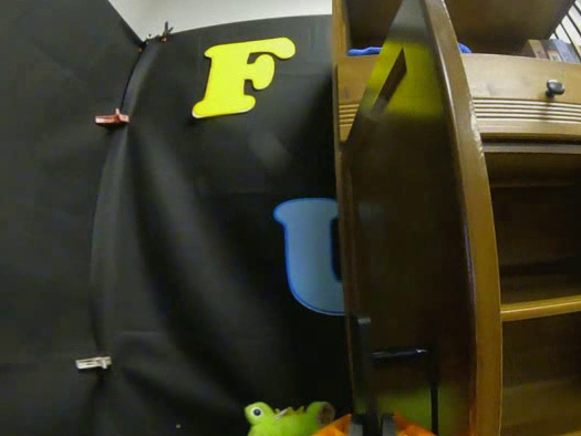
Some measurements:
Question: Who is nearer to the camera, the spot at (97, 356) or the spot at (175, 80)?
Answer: the spot at (97, 356)

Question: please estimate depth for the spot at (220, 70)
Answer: 100.4 centimeters

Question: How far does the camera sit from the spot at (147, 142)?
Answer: 95.7 centimeters

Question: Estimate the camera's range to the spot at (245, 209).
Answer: 87.8 centimeters

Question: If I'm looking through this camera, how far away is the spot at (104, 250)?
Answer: 85.6 centimeters

